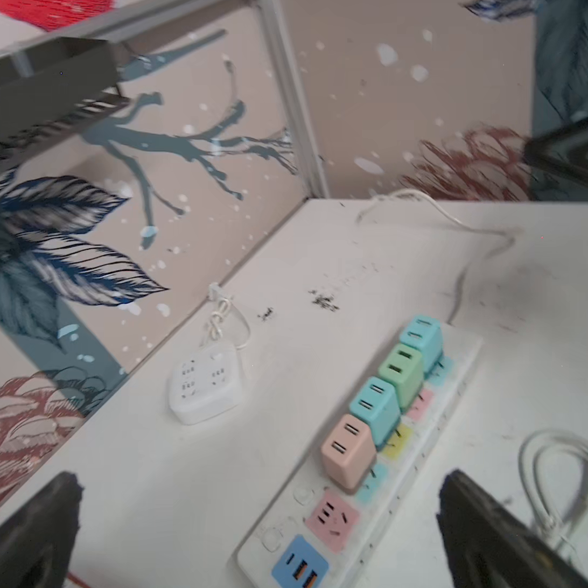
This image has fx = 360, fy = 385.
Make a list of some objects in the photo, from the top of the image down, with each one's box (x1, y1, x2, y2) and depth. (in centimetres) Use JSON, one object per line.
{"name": "white cable", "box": [201, 283, 251, 350], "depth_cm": 58.2}
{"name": "teal block", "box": [400, 316, 443, 375], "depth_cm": 34.1}
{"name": "white power strip", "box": [167, 340, 244, 425], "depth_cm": 46.2}
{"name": "green block", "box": [378, 344, 424, 411], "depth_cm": 32.2}
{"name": "teal block", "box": [349, 377, 401, 450], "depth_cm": 30.6}
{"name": "pink block", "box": [320, 414, 376, 494], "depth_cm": 28.3}

